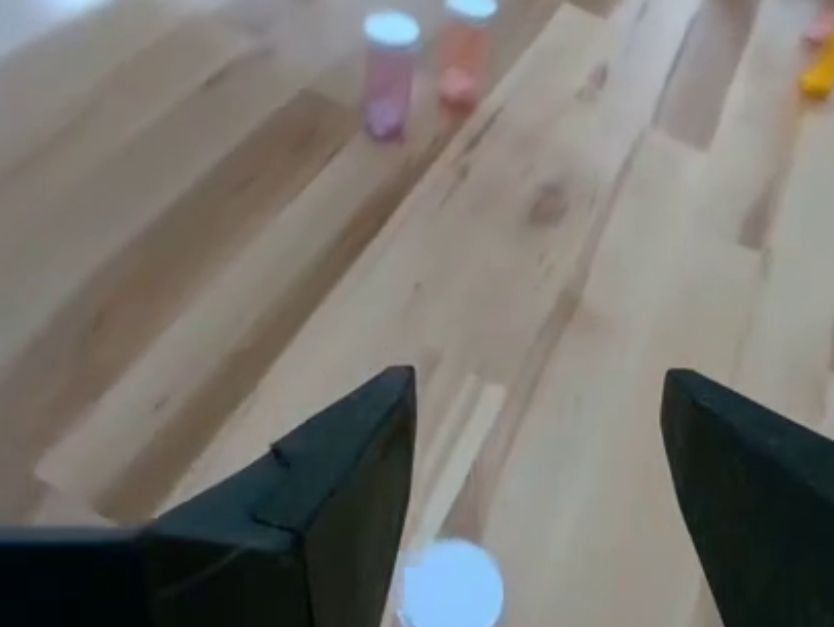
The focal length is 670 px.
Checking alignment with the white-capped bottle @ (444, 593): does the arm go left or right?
left
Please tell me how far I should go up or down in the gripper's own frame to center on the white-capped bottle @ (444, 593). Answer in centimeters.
7.4 centimeters down
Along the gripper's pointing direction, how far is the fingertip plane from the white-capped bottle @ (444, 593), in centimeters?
3.4 centimeters
